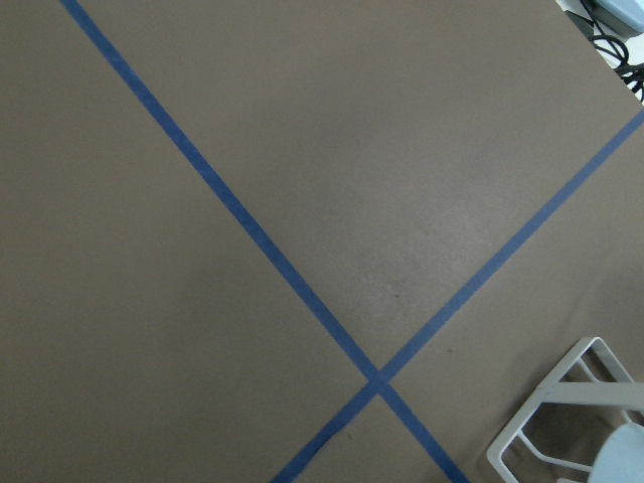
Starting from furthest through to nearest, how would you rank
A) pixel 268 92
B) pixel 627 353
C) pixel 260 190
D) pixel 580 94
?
pixel 580 94 > pixel 627 353 > pixel 268 92 > pixel 260 190

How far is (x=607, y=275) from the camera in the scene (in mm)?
396

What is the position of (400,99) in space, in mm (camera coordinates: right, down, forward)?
(64, -116, 382)

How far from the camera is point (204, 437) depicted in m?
0.276

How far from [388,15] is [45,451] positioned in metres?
0.402

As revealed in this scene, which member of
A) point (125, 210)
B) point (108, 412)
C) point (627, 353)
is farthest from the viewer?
point (627, 353)

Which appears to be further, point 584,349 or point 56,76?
point 584,349

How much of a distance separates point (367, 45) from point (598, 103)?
239mm

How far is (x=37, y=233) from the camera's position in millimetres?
279

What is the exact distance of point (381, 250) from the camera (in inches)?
13.44

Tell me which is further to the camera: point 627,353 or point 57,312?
point 627,353

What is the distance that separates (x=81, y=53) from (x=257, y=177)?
0.145 meters

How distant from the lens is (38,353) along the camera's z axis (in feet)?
0.863

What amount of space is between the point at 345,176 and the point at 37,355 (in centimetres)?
22.8

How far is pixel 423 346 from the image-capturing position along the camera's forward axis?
0.330 m

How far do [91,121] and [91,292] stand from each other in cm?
11.3

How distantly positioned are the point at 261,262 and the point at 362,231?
7.9 centimetres

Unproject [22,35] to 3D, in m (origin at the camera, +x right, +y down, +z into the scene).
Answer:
(-0.199, -0.136, 0.307)

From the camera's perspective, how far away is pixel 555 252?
38.7 centimetres

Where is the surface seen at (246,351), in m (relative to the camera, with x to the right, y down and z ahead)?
(-0.049, 0.071, 0.295)

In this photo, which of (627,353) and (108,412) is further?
(627,353)

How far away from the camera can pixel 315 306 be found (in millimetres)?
316

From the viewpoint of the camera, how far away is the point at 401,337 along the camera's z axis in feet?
1.075
